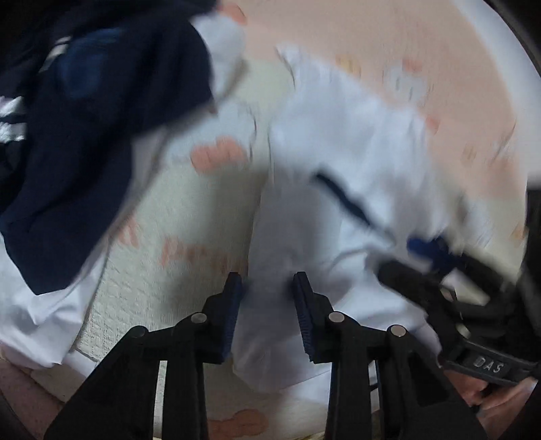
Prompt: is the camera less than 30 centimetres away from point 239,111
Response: yes

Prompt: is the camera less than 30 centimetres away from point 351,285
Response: yes

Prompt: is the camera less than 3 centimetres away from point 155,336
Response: no

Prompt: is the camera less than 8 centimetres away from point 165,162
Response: no

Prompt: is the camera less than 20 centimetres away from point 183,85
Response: yes

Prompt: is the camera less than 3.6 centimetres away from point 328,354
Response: no

